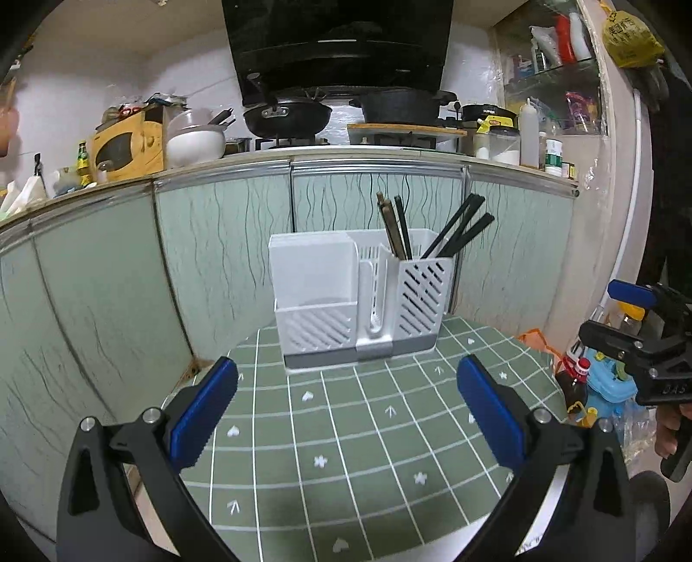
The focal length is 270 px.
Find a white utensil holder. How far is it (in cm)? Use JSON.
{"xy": [395, 317], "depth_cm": 36.1}
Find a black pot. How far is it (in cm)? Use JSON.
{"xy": [405, 106], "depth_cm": 71.6}
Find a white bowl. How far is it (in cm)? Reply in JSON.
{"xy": [198, 145], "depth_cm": 58.0}
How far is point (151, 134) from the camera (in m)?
0.689
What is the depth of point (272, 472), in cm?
22.4
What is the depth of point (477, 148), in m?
0.708
